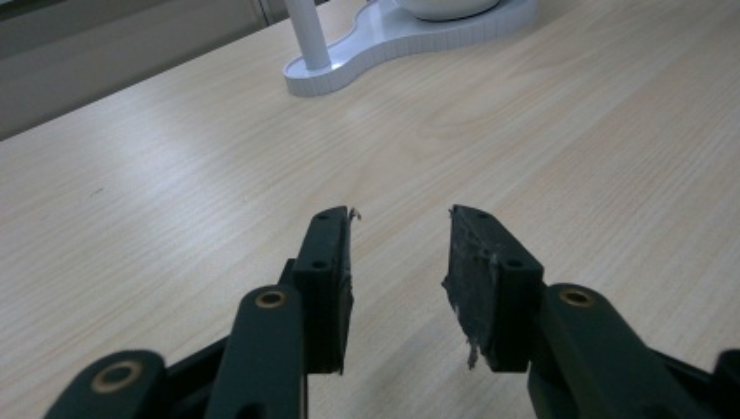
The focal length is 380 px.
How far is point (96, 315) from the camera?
6.45 inches

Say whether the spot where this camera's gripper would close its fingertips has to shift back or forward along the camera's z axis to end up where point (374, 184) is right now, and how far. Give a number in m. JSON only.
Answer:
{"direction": "forward", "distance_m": 0.081}

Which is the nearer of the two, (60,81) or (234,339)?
(234,339)

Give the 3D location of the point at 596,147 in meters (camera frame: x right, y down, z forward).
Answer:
(0.109, -0.030, 0.182)

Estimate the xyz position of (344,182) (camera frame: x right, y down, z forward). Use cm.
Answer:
(-1.3, -1.4, 20.0)

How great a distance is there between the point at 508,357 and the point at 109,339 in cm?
15.6

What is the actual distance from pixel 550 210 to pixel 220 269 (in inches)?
5.73

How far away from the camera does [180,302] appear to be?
0.525ft

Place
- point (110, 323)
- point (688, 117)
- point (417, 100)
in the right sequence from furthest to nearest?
point (417, 100) → point (688, 117) → point (110, 323)

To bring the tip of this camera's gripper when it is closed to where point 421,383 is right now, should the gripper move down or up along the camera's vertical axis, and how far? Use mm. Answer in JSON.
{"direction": "down", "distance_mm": 46}

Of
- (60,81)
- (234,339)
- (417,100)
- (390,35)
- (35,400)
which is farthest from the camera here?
(60,81)

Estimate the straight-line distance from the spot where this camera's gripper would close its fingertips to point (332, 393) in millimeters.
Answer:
55

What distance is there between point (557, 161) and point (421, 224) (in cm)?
7.4

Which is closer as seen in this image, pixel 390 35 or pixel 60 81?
pixel 390 35

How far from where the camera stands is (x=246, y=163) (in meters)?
0.234

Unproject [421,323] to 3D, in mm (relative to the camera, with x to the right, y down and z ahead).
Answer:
(18, 40, 131)

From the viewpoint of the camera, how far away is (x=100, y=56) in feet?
3.555

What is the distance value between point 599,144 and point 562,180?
0.113ft

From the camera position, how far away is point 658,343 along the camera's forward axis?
111 mm

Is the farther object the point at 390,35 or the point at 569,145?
the point at 390,35

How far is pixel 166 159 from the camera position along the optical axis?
0.258 meters

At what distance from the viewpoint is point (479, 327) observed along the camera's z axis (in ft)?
0.268

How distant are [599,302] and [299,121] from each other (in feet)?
0.749

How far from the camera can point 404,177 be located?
19.3cm

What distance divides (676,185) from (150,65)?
138.5 centimetres

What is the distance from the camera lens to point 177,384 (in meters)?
0.064

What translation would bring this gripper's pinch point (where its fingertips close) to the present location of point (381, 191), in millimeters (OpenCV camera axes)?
(-4, -17, 75)
